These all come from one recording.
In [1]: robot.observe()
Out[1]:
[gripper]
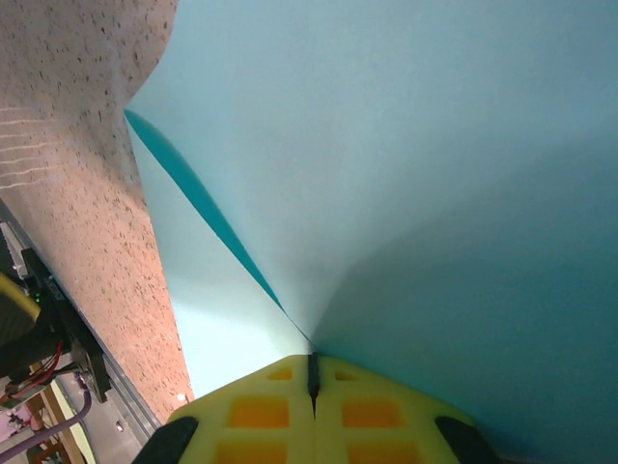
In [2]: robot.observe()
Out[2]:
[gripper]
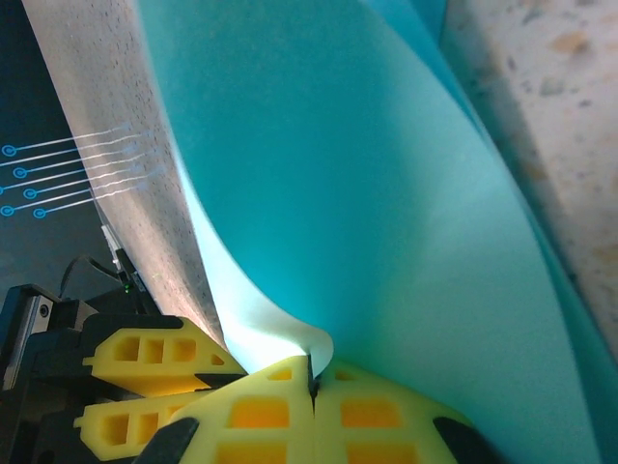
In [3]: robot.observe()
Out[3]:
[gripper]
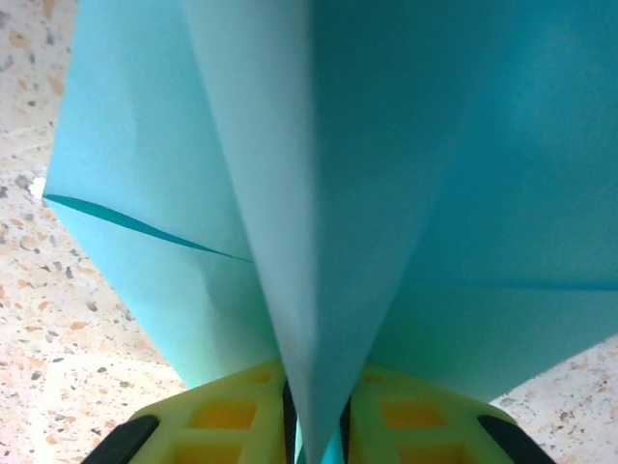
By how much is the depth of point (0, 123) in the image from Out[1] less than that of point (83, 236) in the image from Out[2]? 37.7 cm
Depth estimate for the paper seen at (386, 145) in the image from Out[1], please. 6.0 cm
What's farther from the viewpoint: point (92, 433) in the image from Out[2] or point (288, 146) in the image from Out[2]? point (92, 433) in the image from Out[2]
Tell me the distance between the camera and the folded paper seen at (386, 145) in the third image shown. 6.7 cm
